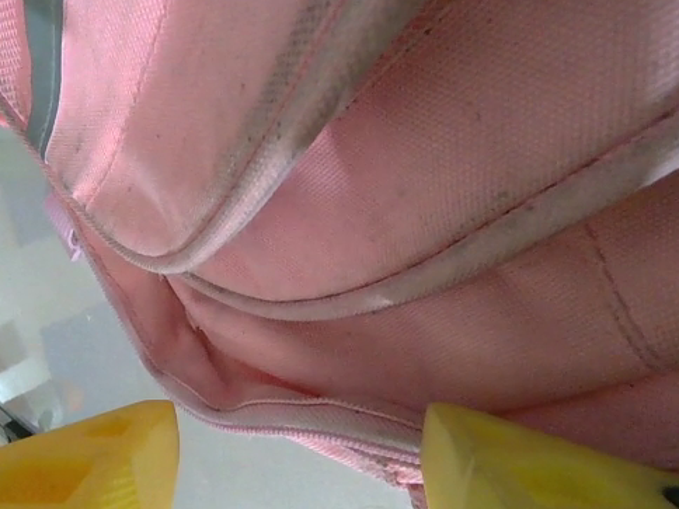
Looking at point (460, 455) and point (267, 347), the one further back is point (267, 347).
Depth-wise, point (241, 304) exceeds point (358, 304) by one inch.
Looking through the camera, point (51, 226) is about twelve inches away.
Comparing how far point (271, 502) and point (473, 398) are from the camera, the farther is point (271, 502).
